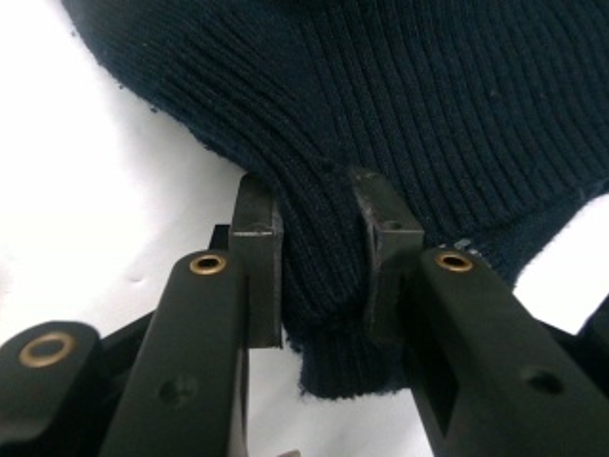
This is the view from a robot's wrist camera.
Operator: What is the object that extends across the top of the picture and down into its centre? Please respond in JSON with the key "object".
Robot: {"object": "dark ribbed knit fabric"}
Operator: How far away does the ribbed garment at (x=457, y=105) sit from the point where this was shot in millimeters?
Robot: about 123 millimeters
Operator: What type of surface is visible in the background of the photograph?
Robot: A plain white surface
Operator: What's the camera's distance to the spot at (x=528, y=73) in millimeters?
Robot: about 127 millimeters
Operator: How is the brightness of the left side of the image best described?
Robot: The left side is very bright, with the pale background appearing overexposed in places.
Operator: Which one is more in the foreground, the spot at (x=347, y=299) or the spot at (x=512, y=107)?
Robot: the spot at (x=347, y=299)
